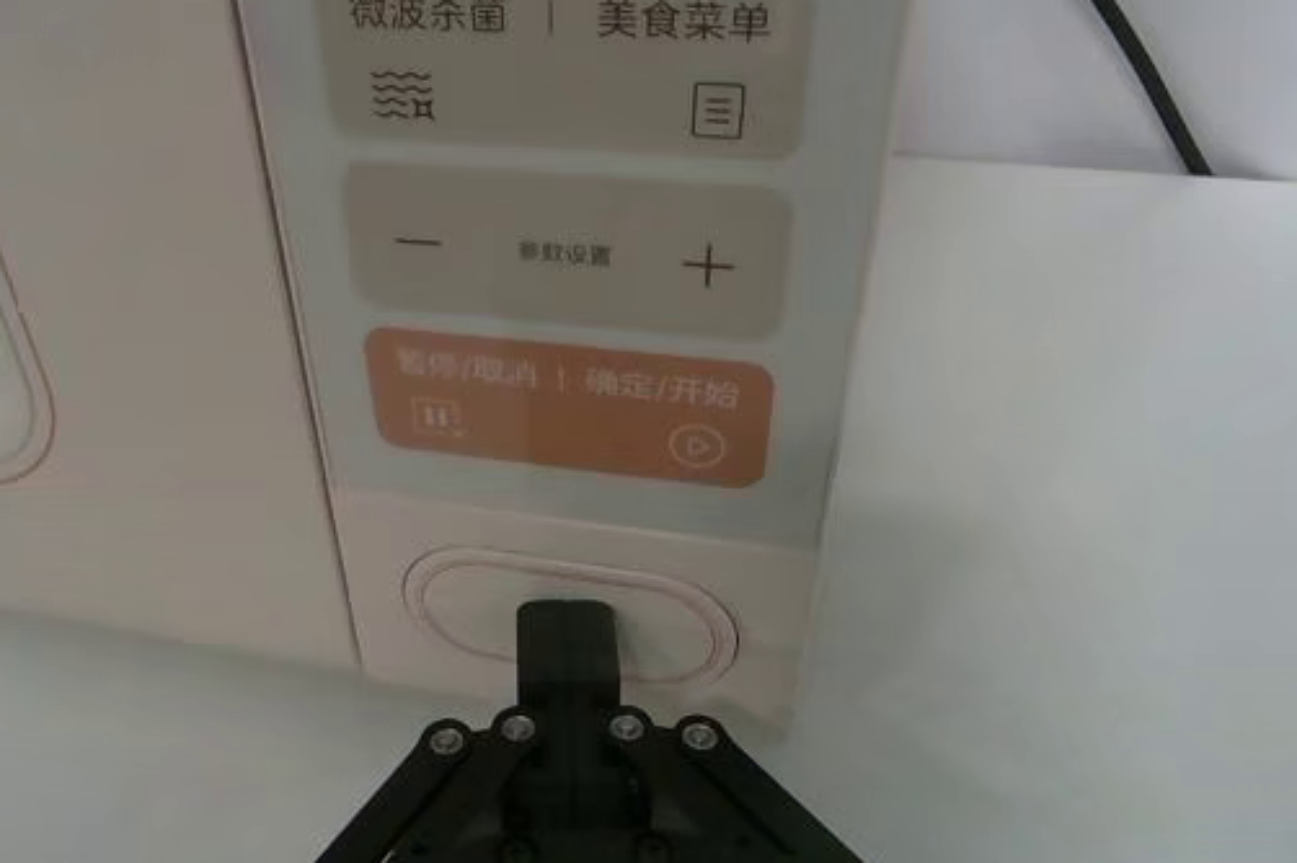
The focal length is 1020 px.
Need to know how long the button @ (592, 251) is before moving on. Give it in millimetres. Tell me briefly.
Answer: around 58 mm
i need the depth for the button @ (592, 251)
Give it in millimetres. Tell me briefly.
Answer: Somewhere near 133 mm.
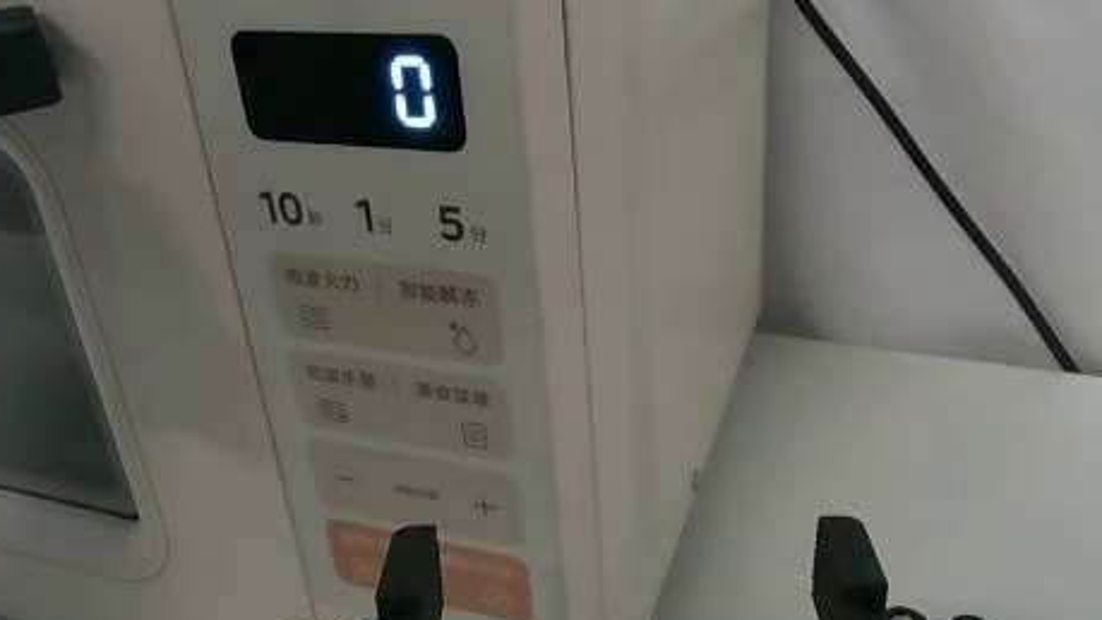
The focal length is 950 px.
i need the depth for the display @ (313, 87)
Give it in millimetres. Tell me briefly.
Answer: Somewhere near 195 mm.
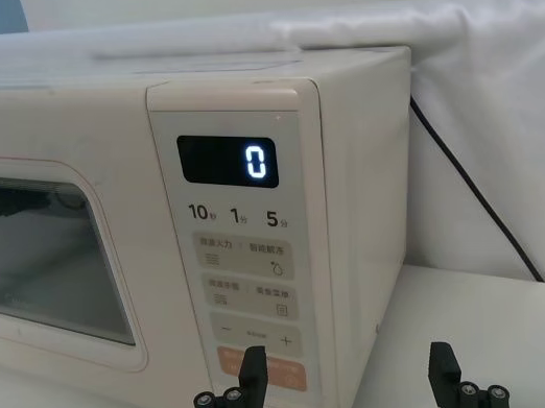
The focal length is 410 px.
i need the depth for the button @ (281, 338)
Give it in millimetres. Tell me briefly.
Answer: Somewhere near 232 mm.
